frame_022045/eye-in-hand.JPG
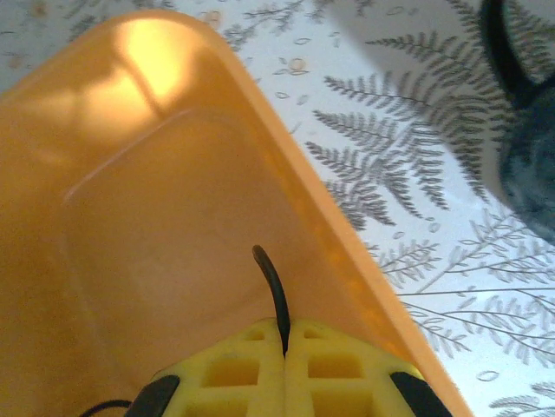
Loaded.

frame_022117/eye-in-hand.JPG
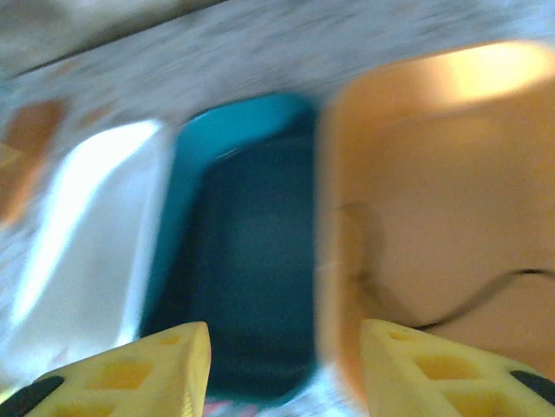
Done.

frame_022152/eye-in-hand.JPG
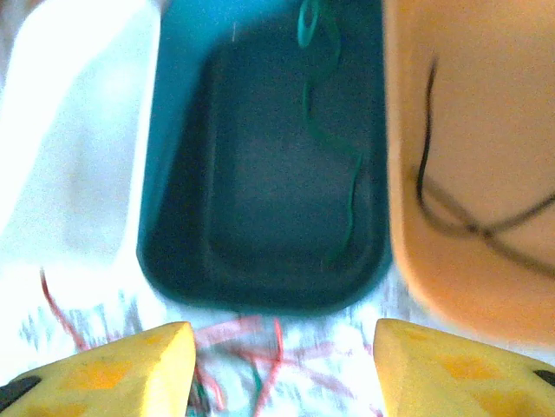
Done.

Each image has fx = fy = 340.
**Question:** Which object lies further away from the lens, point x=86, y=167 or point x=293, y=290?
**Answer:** Point x=86, y=167.

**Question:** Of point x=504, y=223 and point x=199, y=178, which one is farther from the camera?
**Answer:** Point x=199, y=178.

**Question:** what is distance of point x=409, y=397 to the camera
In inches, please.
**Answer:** Approx. 2.8 in.

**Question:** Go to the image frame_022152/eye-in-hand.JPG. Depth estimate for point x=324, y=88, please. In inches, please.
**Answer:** Approx. 10.2 in.

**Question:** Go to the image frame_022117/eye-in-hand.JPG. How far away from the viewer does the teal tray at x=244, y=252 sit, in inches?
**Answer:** Approx. 12.8 in.

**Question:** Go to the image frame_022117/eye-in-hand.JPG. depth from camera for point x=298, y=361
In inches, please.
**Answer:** Approx. 10.6 in.

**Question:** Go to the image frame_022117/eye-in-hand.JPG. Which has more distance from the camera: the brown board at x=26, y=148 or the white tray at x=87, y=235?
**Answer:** The brown board.

